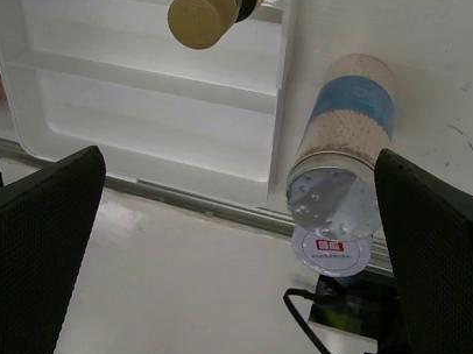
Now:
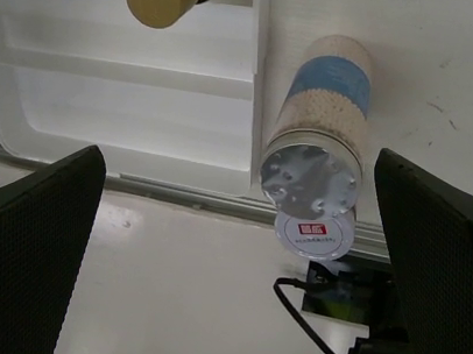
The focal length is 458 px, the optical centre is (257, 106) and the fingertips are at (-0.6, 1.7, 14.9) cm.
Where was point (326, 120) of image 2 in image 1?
[354, 143]
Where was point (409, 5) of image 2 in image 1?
[435, 28]
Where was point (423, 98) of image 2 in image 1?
[444, 119]
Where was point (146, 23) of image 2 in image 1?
[186, 44]
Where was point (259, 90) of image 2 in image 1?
[281, 104]
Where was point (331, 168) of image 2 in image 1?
[358, 191]
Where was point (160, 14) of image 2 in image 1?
[200, 36]
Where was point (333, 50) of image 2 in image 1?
[358, 70]
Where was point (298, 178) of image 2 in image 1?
[323, 198]
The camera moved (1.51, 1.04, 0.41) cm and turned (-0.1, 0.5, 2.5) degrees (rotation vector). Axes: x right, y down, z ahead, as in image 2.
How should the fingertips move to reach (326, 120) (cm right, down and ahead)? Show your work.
In image 1: (354, 143)
Lens distortion: small
Corrected for the turn = (354, 143) rotated by (0.1, -0.5, -2.5) degrees = (351, 138)
Disparity in x = 351 - 326 = 25 px
Pixels from centre = 351 - 257 = 94 px
Depth = (focal length * move right - pixels from centre * move ahead) / disparity = (458 * 1.51 - 94 * 0.41) / 25 = (691.58 - 38.54) / 25 = 653.04 / 25 = 26.1 cm
Right of the camera = (x - centre x) * depth / focal length = (326 - 257) * 26.1 / 458 = 3.9 cm
Down from the camera = (y - centre y) * depth / focal length = (120 - 106) * 26.1 / 458 = 0.8 cm
From the fingertips = (right, down, depth) - fingertips = (3.9, 0.8, 26.1) - (-0.6, 1.7, 14.9) = (4.5, -0.9, 11.2) cm
Is that point where the fingertips would close? no
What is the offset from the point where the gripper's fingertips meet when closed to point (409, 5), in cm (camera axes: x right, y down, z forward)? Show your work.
In image 1: (435, 28)
Lens distortion: small
Corrected for the turn = (435, 28) rotated by (0.1, -0.5, -2.5) degrees = (427, 20)
Disparity in x = 427 - 409 = 18 px
Pixels from centre = 427 - 257 = 170 px
Depth = (focal length * move right - pixels from centre * move ahead) / disparity = (458 * 1.51 - 170 * 0.41) / 18 = (691.58 - 69.7) / 18 = 621.88 / 18 = 34.5 cm
Right of the camera = (x - centre x) * depth / focal length = (409 - 257) * 34.5 / 458 = 11.4 cm
Down from the camera = (y - centre y) * depth / focal length = (5 - 106) * 34.5 / 458 = -7.6 cm
From the fingertips = (right, down, depth) - fingertips = (11.4, -7.6, 34.5) - (-0.6, 1.7, 14.9) = (12.0, -9.3, 19.6) cm
Is that point where the fingertips would close? no
